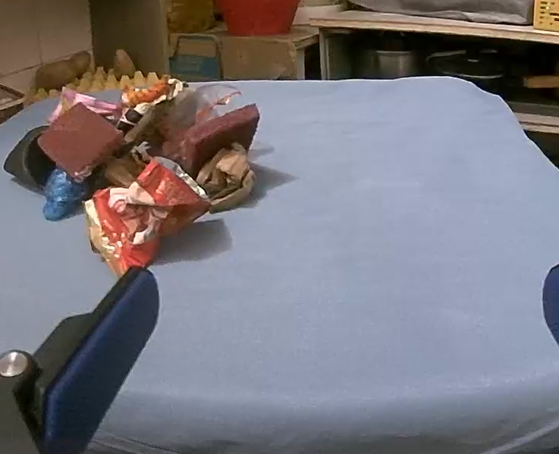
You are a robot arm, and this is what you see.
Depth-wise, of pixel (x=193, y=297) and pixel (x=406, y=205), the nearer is pixel (x=193, y=297).
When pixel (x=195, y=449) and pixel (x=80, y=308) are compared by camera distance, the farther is pixel (x=80, y=308).
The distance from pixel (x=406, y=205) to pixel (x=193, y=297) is 6.8 inches.
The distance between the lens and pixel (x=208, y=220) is 13.8 inches.
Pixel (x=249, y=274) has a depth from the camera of 11.4 inches.
